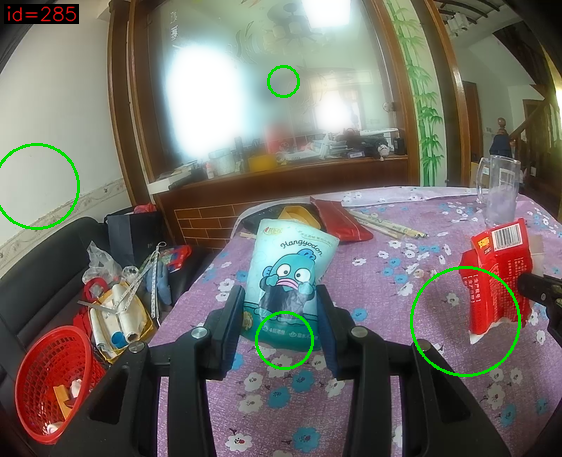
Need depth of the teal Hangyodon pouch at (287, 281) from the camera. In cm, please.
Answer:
11.1
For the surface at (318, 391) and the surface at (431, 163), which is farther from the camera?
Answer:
surface at (431, 163)
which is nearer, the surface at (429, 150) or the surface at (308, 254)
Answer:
surface at (308, 254)
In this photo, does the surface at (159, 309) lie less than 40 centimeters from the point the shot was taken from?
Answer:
No.
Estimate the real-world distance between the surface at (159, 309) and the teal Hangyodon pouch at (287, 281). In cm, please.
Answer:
74.2
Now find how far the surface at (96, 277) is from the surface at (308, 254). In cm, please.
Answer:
100.3
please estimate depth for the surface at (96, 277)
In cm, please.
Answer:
67.7
